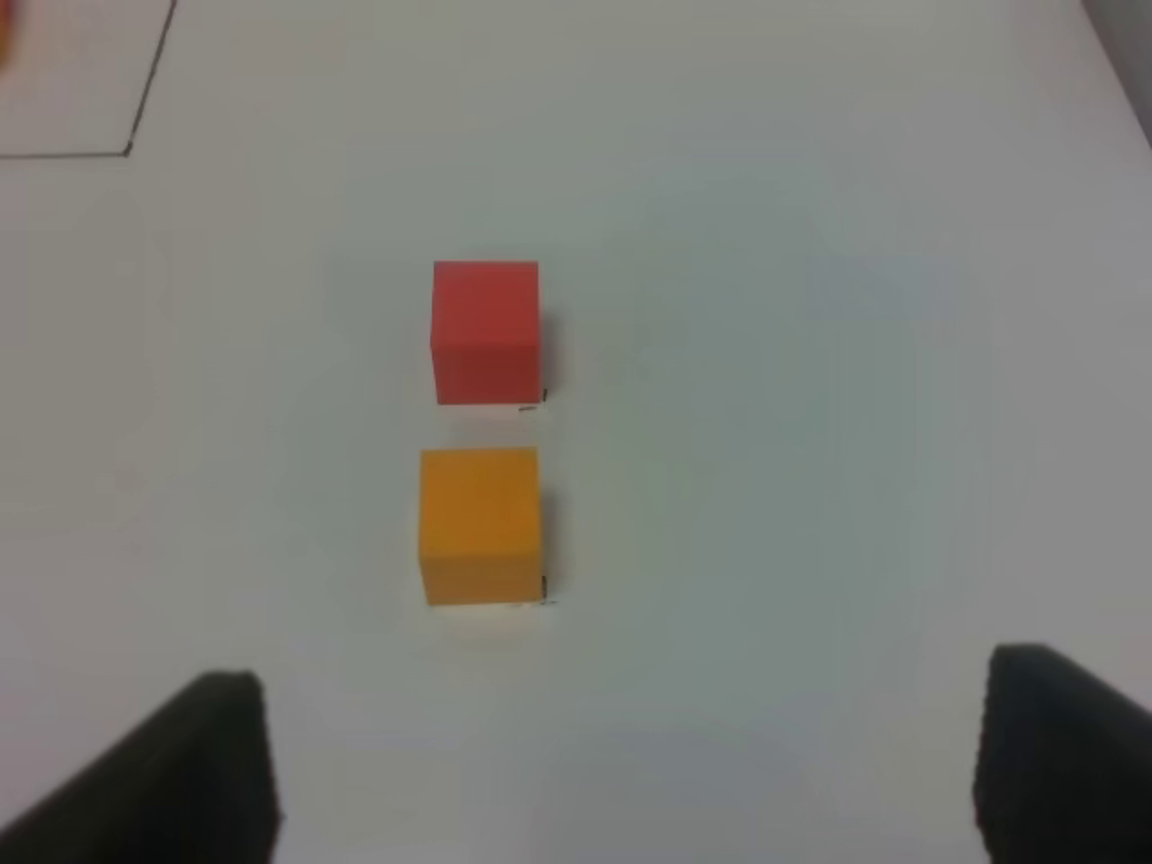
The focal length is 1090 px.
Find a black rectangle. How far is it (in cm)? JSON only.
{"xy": [65, 81], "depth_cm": 54.5}
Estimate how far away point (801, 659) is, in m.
0.38
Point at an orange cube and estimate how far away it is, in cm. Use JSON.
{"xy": [481, 524], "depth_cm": 36.4}
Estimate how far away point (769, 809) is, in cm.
35.1
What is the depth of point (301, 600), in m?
0.39
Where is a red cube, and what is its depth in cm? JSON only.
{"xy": [488, 328], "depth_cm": 41.2}
